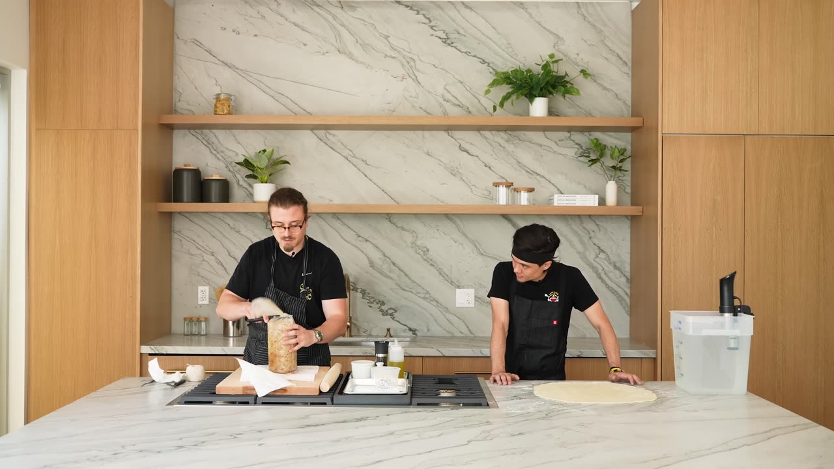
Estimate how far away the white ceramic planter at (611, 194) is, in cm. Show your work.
Edges: (611, 180), (611, 206)
Physical span ≈ 14.8 cm
Apparent span = 206 - 180 = 26 px
Focal length ≈ 670 px
Depth = focal length × physical span / apparent span = 670 × 14.8 / 26 = 381.4 cm
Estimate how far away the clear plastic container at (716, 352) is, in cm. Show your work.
Edges: (673, 352), (750, 352)
Physical span ≈ 26.1 cm
Apparent span = 750 - 673 = 77 px
Depth = focal length × physical span / apparent span = 670 × 26.1 / 77 = 227.1 cm
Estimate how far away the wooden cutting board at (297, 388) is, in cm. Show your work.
Edges: (221, 381), (322, 380)
Physical span ≈ 32.0 cm
Apparent span = √((322 - 221)² + (381 - 380)²) = 101 px
Depth = focal length × physical span / apparent span = 670 × 32.0 / 101 = 212.3 cm
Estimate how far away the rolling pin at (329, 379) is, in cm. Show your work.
Edges: (340, 363), (321, 392)
Physical span ≈ 11.3 cm
Apparent span = √((340 - 321)² + (392 - 363)²) = 35 px
Depth = focal length × physical span / apparent span = 670 × 11.3 / 35 = 216.3 cm
